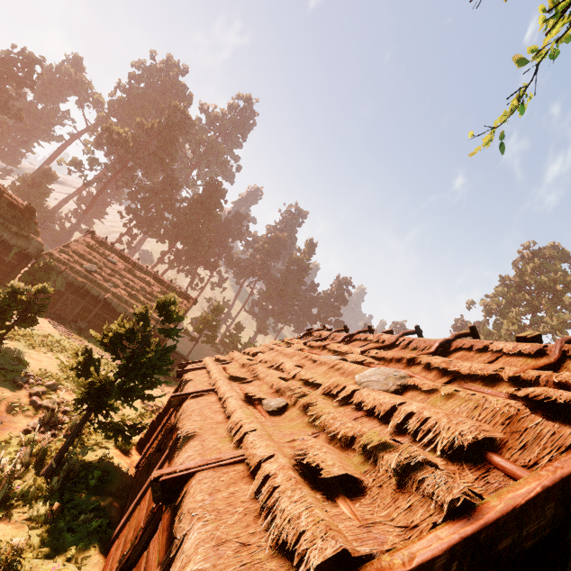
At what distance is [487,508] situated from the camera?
218 cm

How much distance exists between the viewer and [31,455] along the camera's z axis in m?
8.91

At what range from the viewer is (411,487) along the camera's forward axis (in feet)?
8.15

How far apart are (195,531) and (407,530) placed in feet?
5.72

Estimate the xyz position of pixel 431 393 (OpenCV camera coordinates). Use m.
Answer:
(2.12, 1.56, 4.19)

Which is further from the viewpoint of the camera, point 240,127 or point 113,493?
point 240,127

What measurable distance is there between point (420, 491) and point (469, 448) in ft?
3.10

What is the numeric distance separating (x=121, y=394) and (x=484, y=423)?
9.00 metres

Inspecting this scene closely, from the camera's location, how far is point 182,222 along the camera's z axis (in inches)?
2145

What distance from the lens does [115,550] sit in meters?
5.85

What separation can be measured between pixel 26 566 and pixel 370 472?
706 centimetres

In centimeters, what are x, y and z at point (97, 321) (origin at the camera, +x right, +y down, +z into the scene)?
(-1635, 317, 2499)

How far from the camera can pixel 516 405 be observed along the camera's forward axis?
128 inches

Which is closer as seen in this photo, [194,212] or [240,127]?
[194,212]

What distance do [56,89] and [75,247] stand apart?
2693 inches

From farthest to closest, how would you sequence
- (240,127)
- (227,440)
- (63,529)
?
(240,127)
(63,529)
(227,440)

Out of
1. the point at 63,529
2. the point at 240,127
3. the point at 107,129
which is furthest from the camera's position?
the point at 240,127

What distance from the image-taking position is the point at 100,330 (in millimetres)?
25178

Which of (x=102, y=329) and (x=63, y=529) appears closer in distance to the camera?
(x=63, y=529)

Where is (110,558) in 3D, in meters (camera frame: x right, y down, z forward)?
(-3.55, 5.52, 5.83)

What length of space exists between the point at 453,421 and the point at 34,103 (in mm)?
97509

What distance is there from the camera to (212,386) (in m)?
7.46

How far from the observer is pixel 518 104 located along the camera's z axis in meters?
3.84
